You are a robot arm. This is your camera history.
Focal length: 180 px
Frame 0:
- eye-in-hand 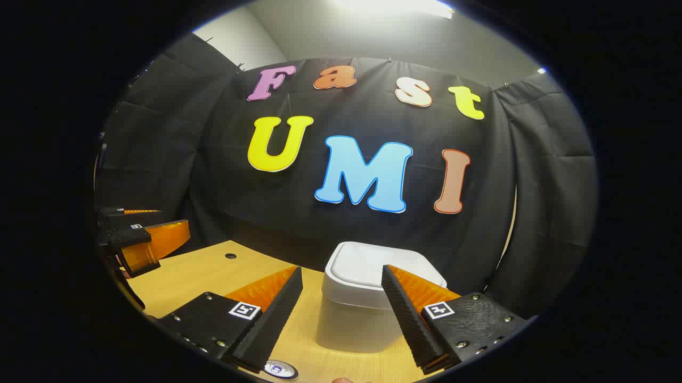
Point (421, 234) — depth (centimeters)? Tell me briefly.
Close to 62.5 cm.

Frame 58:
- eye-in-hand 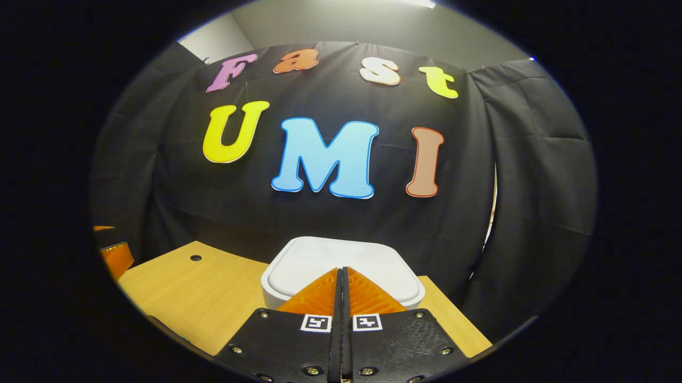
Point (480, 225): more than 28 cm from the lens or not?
Yes.

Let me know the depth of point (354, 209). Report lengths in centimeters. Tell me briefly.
58.2 cm or so.

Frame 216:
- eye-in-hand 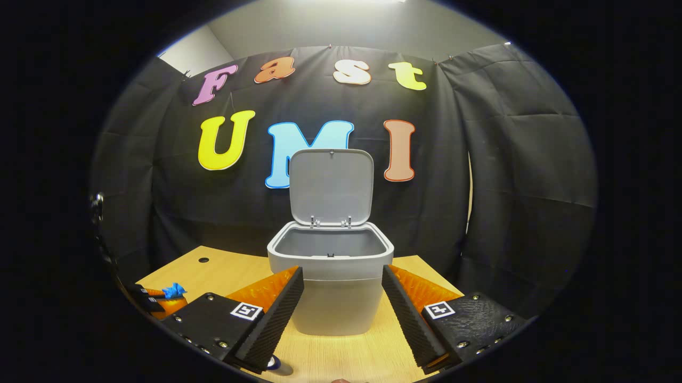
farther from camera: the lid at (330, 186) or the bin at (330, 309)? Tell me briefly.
That would be the lid.

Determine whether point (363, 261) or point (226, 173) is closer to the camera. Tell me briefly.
Point (363, 261), by the look of it.

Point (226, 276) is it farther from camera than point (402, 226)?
No.

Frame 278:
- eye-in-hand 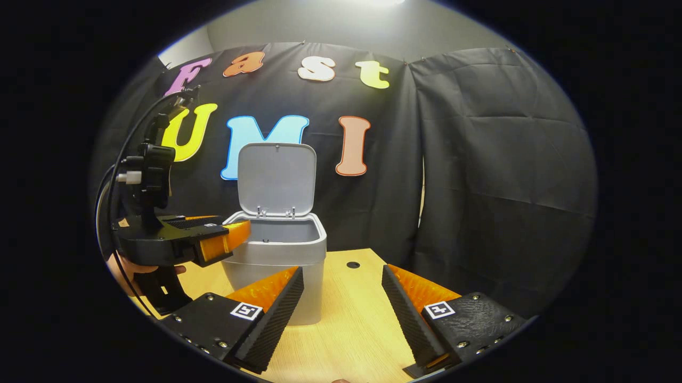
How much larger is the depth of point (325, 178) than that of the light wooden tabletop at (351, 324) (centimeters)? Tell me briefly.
Point (325, 178) is 42.1 cm farther back.

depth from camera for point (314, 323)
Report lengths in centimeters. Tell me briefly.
28.6 cm.

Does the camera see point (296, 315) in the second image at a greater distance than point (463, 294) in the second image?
No.

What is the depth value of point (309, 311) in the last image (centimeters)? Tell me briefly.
About 26.3 cm from the camera.

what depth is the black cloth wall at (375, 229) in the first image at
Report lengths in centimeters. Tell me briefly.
63.5 cm from the camera.

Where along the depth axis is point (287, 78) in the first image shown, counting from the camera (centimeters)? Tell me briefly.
I'd estimate 71.0 cm.

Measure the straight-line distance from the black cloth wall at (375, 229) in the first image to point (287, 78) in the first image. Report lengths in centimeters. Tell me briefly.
My estimate is 101.1 cm.

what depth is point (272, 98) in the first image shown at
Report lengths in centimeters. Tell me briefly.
Maybe 70.7 cm.

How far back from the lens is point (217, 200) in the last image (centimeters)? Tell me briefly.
56.4 cm from the camera.

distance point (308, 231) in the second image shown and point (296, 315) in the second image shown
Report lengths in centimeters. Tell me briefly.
I'd say 53.6 cm.

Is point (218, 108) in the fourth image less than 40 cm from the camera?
No.

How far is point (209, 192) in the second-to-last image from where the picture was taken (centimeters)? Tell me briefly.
It's 60.0 cm away.

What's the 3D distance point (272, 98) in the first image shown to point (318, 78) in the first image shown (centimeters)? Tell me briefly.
About 27.7 cm, straight-line.

